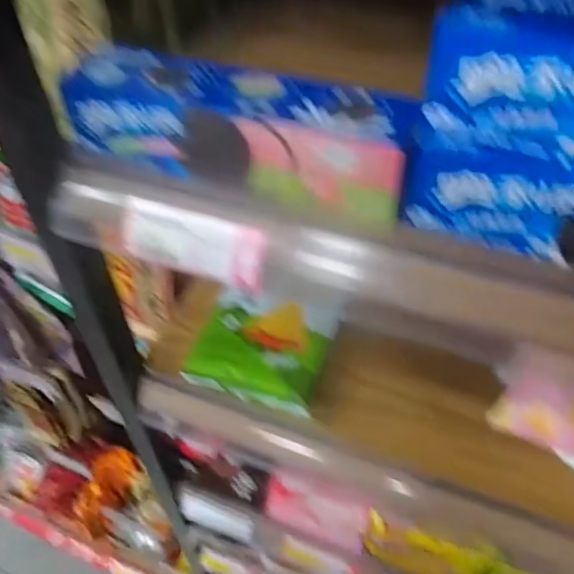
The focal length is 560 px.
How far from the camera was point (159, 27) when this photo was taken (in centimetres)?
44.1

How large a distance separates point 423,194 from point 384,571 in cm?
54.2

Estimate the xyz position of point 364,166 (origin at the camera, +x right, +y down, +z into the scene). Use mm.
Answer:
(40, -62, 285)

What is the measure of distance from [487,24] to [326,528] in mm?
580

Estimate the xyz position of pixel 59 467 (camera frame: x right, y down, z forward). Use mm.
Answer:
(-548, 434, 1339)

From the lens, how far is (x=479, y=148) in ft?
0.88

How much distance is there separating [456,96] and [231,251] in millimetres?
148

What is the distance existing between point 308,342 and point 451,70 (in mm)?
295

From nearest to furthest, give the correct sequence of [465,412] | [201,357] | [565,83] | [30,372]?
[565,83]
[201,357]
[465,412]
[30,372]

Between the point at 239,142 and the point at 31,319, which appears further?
the point at 31,319

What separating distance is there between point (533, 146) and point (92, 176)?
265 mm

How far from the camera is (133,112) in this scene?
1.049ft

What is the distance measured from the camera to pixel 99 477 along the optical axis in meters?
1.32

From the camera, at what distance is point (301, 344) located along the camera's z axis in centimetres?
49.9

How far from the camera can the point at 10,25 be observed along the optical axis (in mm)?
297

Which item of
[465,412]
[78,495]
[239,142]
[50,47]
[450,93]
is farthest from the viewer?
[78,495]

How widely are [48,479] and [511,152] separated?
1395 mm

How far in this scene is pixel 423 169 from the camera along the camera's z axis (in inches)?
11.17

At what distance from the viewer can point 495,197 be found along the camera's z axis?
0.27 m

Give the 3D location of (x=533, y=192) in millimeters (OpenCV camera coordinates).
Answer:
(117, -45, 264)

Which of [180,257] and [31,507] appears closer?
[180,257]

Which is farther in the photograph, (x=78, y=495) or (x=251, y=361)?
(x=78, y=495)

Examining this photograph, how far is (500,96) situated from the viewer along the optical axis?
248mm
